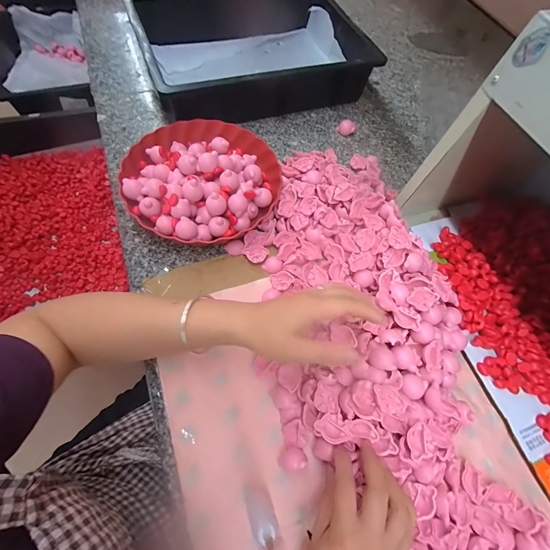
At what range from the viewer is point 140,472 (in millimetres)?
375

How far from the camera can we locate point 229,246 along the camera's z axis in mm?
416

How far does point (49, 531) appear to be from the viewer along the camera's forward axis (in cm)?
18.2

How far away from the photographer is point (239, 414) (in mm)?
324

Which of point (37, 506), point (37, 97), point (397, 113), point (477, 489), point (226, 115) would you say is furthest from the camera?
point (37, 97)

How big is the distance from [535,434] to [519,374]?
69 millimetres

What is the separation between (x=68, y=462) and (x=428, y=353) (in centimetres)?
49.2

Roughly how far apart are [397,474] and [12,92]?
3.543 feet

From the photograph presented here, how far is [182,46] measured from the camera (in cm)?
61.0

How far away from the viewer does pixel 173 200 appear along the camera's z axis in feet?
1.201

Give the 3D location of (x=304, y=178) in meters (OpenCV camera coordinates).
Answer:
(0.049, -0.159, 0.451)

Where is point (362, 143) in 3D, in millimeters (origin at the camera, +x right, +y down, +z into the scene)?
(179, -268, 555)

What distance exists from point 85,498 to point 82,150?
791mm

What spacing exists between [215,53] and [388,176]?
1.563ft

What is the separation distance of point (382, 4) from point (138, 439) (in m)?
1.240

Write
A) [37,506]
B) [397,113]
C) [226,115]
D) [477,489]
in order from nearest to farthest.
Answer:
[37,506]
[477,489]
[226,115]
[397,113]

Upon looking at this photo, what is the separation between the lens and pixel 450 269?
411 mm

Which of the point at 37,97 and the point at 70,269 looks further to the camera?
the point at 37,97

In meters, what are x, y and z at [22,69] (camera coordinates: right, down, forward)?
(-0.626, -0.510, 0.676)

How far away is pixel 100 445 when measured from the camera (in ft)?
1.290

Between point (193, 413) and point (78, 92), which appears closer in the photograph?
point (193, 413)

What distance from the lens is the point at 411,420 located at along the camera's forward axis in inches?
12.01

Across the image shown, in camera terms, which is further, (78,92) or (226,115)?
(78,92)
